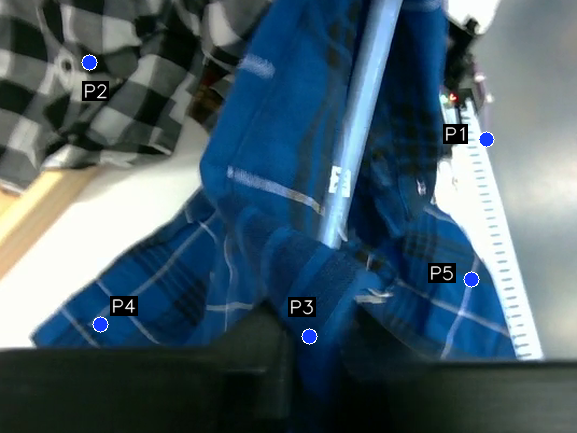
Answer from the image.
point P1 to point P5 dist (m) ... 0.211
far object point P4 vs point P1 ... point P1
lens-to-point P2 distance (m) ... 0.499
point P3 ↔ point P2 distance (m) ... 0.515
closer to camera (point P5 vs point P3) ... point P3
